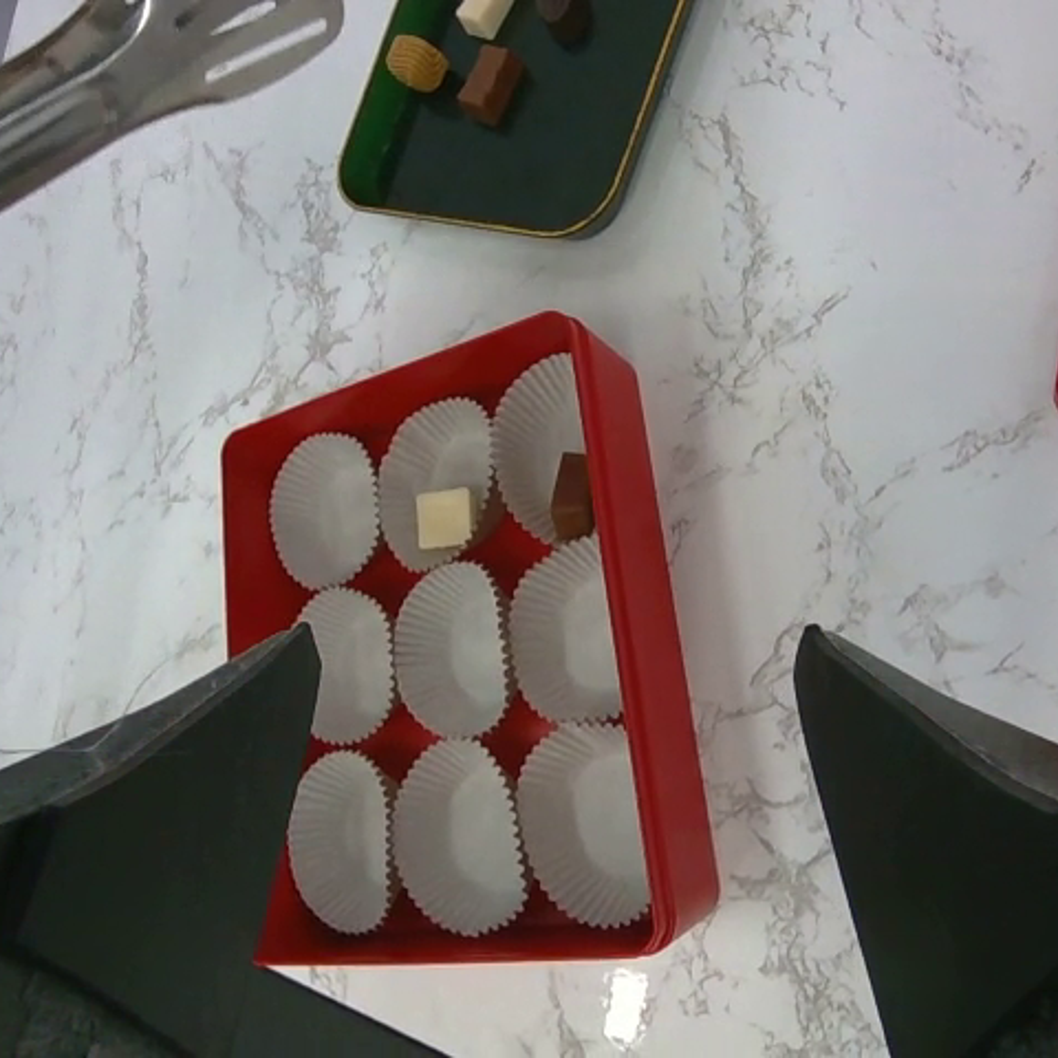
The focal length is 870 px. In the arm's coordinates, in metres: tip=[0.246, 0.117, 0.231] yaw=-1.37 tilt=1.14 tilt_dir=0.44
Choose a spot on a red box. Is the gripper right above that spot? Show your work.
Red box: at (474, 369)
Spot straight below the gripper: (815, 690)
Offset right in the image ≈ -0.132 m
Offset up in the image ≈ 0.145 m
Image right, in the arm's axes = (cos(yaw), sin(yaw)) = (cos(-1.37), sin(-1.37)) = (0.199, -0.980)
Image up, in the arm's axes = (-sin(yaw), cos(yaw)) = (0.980, 0.199)
Move = offset right × image right + offset up × image up = -0.132 × (0.199, -0.980) + 0.145 × (0.980, 0.199) = (0.116, 0.158) m
Target = tip + move = (0.246, 0.117) + (0.116, 0.158) = (0.362, 0.275) m
Length of the move = √(0.116² + 0.158²) = 0.196 m
Lined up (within 0.02 m)? 0.196 ≥ 0.02, so no
